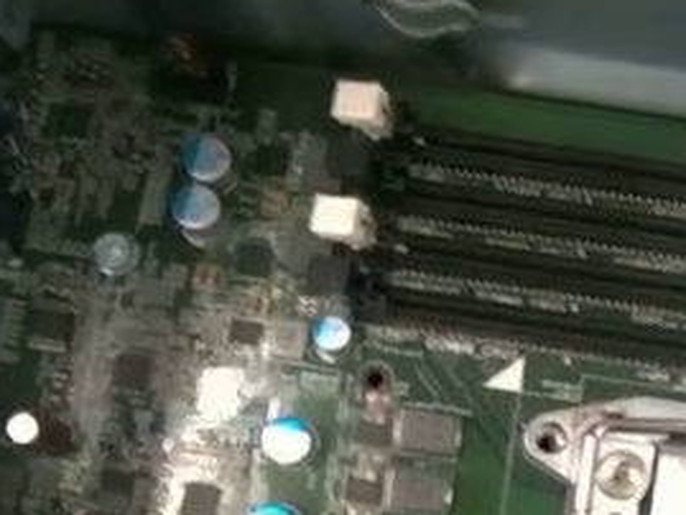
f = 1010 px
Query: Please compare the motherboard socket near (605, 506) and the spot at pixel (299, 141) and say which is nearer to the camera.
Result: The motherboard socket near (605, 506).
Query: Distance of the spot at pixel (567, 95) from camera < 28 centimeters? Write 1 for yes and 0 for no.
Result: 1
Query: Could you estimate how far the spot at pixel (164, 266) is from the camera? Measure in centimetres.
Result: About 19.2 centimeters.
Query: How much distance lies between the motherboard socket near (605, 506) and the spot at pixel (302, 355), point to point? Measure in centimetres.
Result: About 6.0 centimeters.
